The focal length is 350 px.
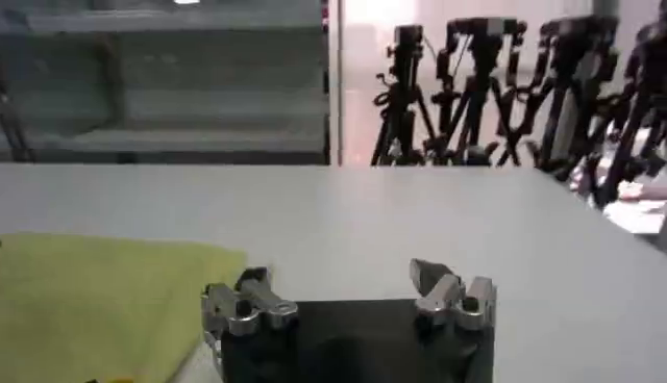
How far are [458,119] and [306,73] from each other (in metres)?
0.603

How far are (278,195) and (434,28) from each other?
1.246 m

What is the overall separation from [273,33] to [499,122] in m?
0.914

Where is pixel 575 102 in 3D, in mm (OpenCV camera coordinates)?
(798, -320, 1144)

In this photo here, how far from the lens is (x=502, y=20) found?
3.594ft

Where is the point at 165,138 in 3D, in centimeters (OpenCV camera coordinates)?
(-57.5, -19.7, 114.4)

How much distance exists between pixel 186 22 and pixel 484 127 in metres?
1.050

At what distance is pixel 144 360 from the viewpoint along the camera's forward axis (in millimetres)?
248

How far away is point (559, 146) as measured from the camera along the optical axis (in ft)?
3.893

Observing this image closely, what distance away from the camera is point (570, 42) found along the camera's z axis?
1.079m

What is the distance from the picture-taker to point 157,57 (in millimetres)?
1370

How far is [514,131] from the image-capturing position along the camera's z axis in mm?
1282

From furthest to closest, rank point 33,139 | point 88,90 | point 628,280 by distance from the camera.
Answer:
point 88,90 → point 33,139 → point 628,280

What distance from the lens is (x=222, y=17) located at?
982 mm

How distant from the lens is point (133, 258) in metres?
0.377

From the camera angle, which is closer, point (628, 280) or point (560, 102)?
point (628, 280)

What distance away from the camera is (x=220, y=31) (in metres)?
1.317

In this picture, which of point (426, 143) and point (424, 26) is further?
point (424, 26)

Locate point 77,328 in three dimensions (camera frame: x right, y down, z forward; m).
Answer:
(-0.215, 0.108, 0.282)

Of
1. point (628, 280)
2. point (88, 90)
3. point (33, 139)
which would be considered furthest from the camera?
point (88, 90)

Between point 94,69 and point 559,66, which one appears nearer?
point 559,66

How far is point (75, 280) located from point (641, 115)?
1.542 metres

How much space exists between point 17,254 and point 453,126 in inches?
45.83
